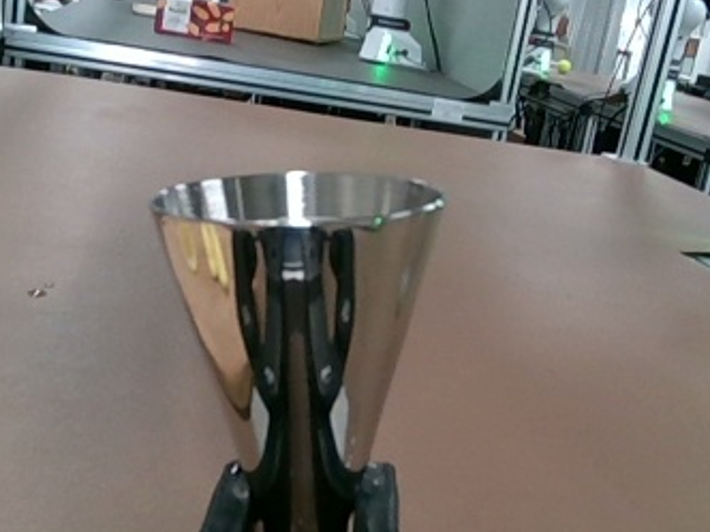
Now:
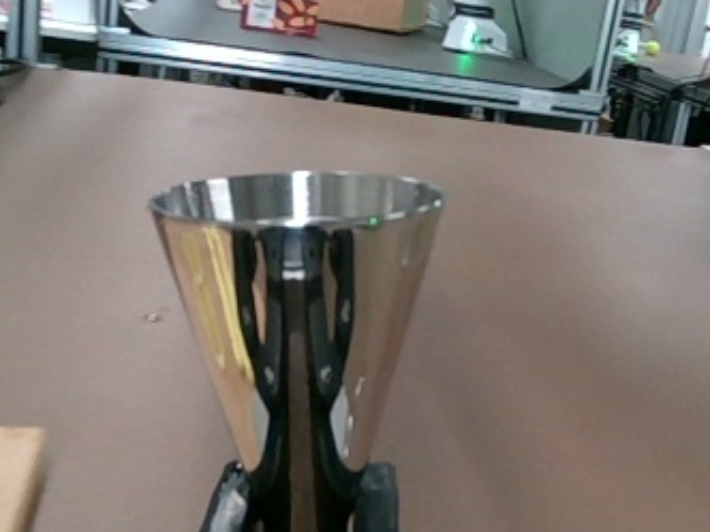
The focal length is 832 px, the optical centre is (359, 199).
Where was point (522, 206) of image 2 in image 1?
hidden
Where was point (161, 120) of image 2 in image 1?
[64, 113]
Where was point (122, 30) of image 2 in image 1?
[30, 28]
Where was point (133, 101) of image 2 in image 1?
[35, 94]
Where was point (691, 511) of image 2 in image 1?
[562, 471]
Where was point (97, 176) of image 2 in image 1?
out of view
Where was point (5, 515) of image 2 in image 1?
out of view
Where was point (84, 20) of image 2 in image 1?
out of view
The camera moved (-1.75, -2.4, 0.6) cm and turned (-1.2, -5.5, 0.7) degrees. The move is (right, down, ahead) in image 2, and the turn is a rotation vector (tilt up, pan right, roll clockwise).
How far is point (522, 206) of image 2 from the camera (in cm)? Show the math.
In image 1: hidden, so can't triangulate
Depth by eye ≈ 88.8 cm
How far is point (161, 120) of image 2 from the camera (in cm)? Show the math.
In image 1: (64, 113)
Lens distortion: small
Without the rotation = (64, 113) rotated by (1.2, 5.5, -0.7) degrees = (150, 101)
Shift in y = 101 − 120 = -19 px
Pixels from centre = 101 − 199 = -98 px
Depth = (focal length × move down − pixels from centre × move ahead) ÷ shift = (832 × (-2.4) − (-98) × 0.6) ÷ (-19) = (-1996.8 − (-58.8)) ÷ (-19) = -1938 ÷ (-19) = 102.0 cm
